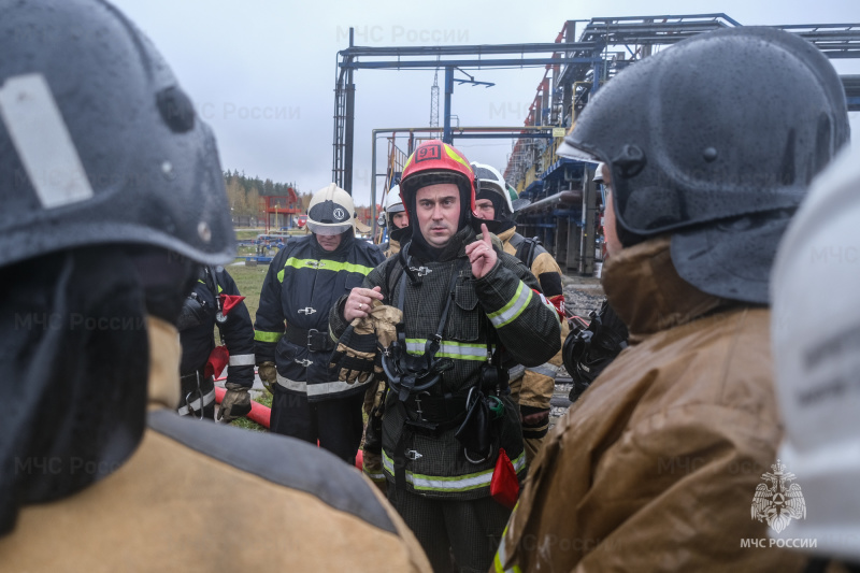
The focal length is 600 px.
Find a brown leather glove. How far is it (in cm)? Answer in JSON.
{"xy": [355, 352], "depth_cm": 158.0}
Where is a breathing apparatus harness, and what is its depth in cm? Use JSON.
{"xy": [431, 373], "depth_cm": 143.3}
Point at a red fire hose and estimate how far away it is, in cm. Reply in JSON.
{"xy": [267, 417], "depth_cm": 269.2}
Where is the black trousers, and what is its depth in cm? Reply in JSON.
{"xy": [320, 421], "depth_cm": 211.1}
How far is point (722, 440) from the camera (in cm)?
71.8
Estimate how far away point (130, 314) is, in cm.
60.9
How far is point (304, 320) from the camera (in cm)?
211.3
